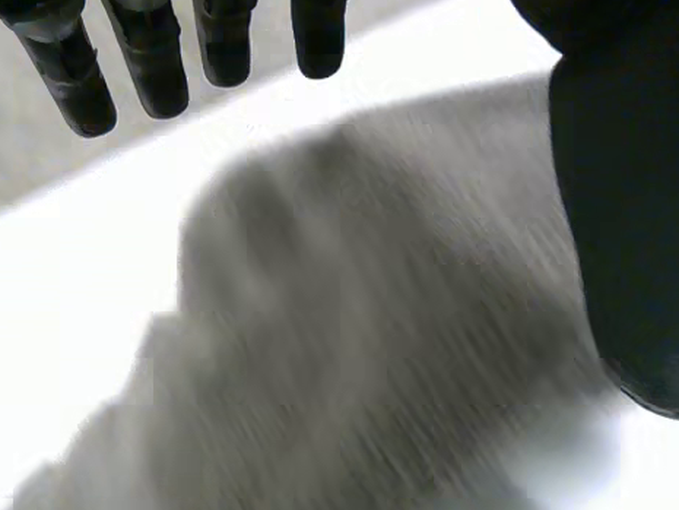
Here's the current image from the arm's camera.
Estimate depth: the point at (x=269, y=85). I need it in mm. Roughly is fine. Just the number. 760
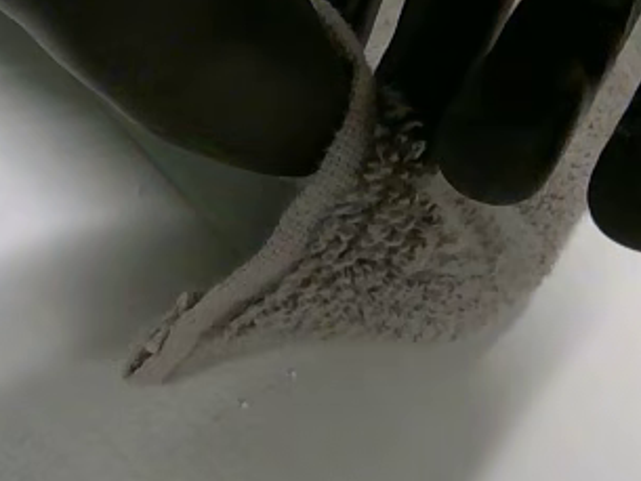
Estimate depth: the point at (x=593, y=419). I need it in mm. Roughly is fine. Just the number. 190
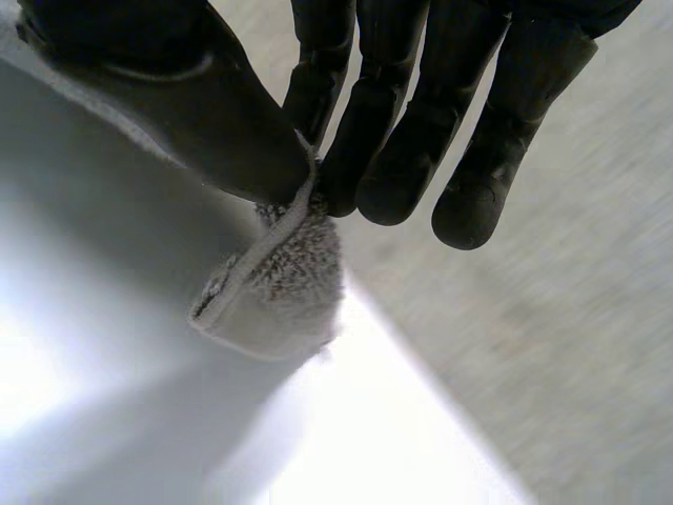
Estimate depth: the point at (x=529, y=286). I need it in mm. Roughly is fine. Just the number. 541
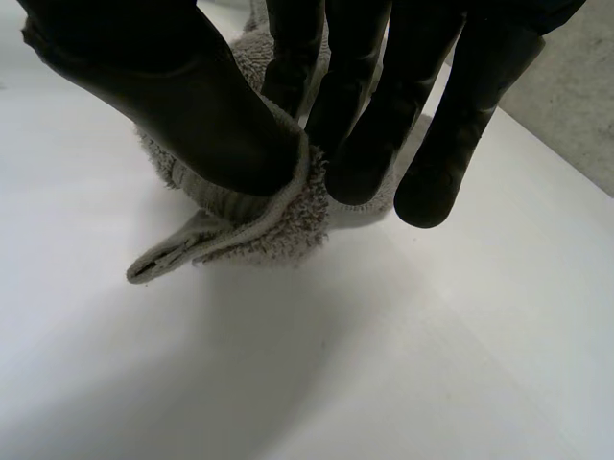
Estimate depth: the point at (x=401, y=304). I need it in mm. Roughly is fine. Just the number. 225
